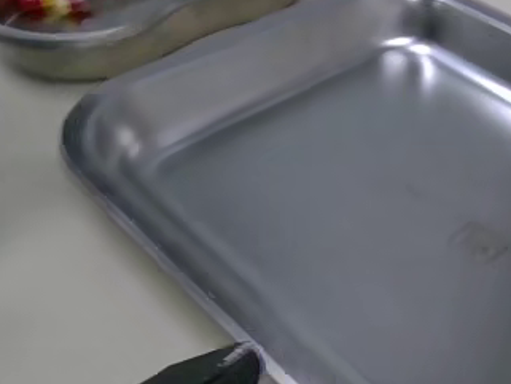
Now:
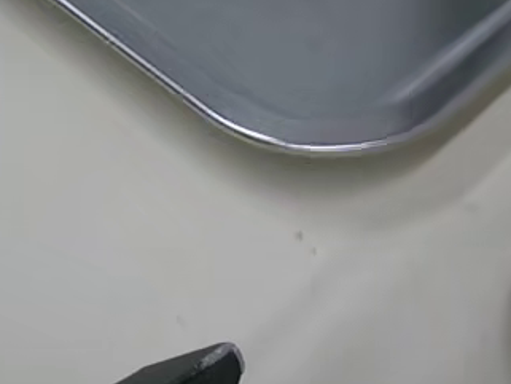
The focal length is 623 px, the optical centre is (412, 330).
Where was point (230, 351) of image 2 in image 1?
on the gripper
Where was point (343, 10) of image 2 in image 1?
out of view
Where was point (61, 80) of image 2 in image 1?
out of view
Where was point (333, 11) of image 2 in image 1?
out of view
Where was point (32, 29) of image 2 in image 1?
out of view
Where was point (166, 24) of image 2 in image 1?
out of view
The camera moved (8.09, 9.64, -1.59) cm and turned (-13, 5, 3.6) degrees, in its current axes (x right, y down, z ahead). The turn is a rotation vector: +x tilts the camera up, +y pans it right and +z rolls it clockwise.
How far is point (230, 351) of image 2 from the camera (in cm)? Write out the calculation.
Same point in image 1: it moves with the camera, so can't triangulate
Depth: about 9.9 cm
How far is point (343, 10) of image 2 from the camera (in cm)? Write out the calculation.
Same point in image 1: out of view, so can't triangulate
Depth: about 21.0 cm
